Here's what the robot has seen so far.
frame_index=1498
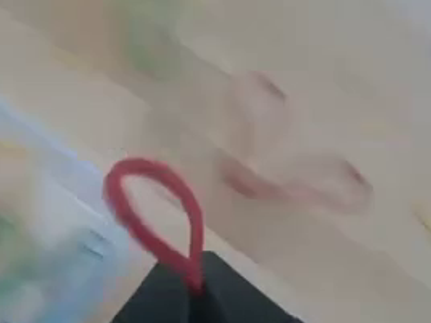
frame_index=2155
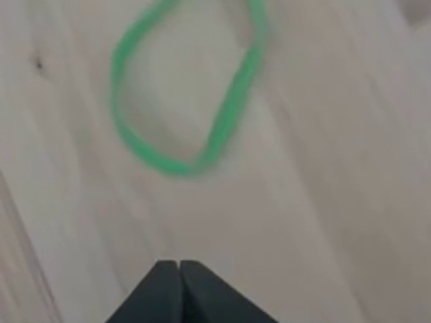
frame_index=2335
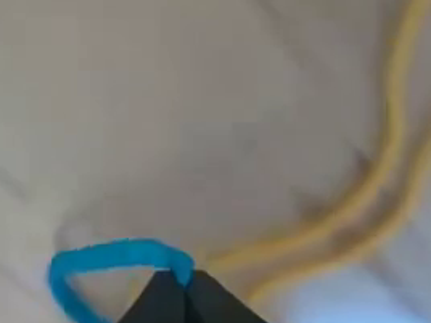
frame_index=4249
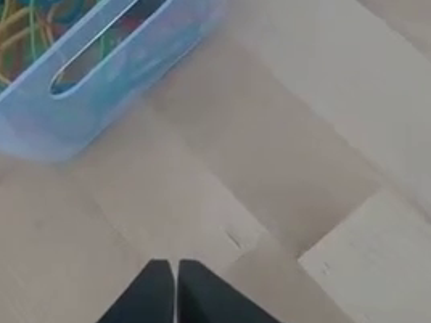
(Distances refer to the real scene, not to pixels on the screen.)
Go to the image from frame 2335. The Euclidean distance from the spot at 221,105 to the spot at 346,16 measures 2.8 cm.
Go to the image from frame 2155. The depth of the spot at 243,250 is 17.1 cm.
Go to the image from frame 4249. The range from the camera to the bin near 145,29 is 19.7 cm.
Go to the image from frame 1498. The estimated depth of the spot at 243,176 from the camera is 34.5 cm.
